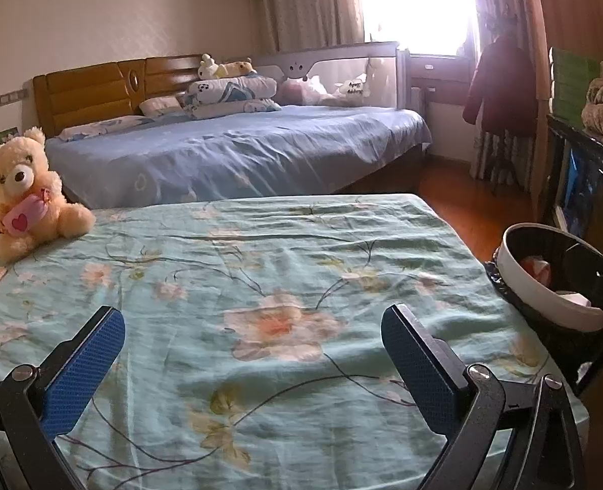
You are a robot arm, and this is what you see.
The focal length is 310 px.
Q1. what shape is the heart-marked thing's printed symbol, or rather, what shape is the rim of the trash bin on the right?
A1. round, like an oval ring

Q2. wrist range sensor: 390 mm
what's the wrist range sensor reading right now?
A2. 390 mm

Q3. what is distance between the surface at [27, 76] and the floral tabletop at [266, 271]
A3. ~262 cm

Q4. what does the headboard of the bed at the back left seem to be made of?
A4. it looks like it's made of brown wood.

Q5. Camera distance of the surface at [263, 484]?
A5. ~15 cm

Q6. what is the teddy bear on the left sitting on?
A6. it's sitting on the flowery cloth-covered surface.

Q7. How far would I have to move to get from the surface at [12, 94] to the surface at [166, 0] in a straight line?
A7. ~172 cm

